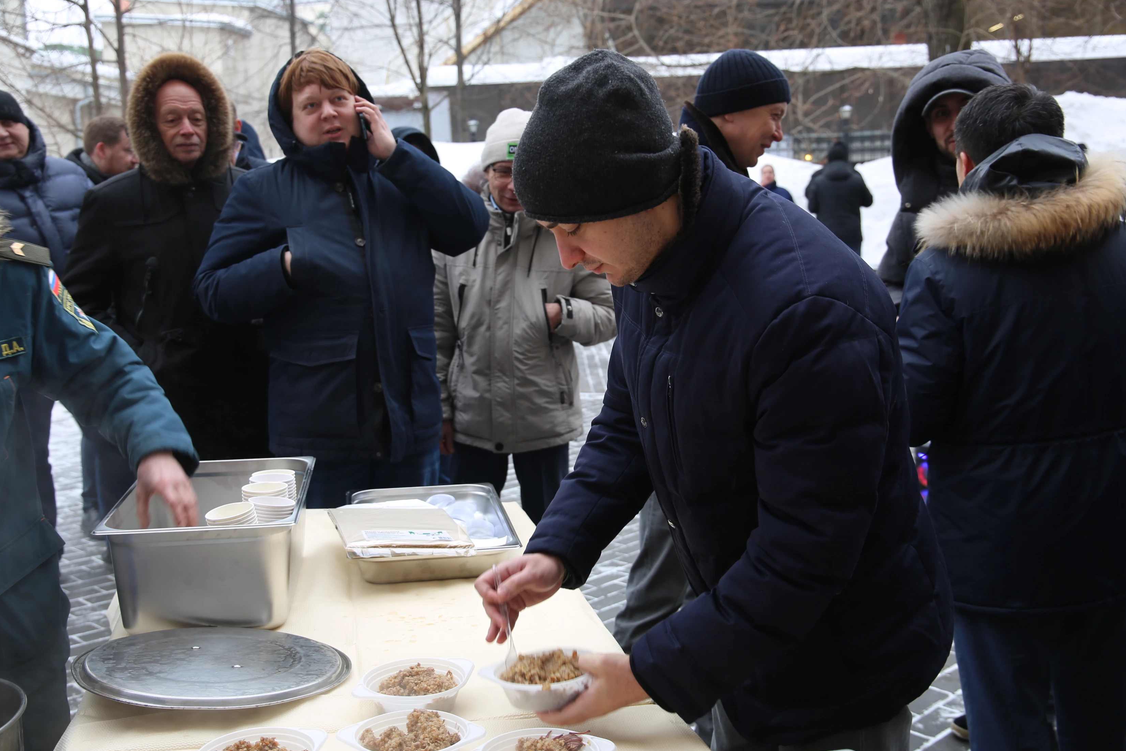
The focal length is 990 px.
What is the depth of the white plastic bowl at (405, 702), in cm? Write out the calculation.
Opposite edges: (355, 685), (465, 684)
Actual size: about 19.9 cm
Size in pixels = sqrt((465 - 355)^2 + (685 - 684)^2) = 110 px
Depth = focal length * actual size / size in pixels = 990 * 19.9 / 110 = 179.1 cm
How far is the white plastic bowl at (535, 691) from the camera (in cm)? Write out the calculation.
Opposite edges: (479, 673), (574, 652)
Actual size: about 16.2 cm
Size in pixels = sqrt((574 - 479)^2 + (673 - 652)^2) = 97 px
Depth = focal length * actual size / size in pixels = 990 * 16.2 / 97 = 165.3 cm
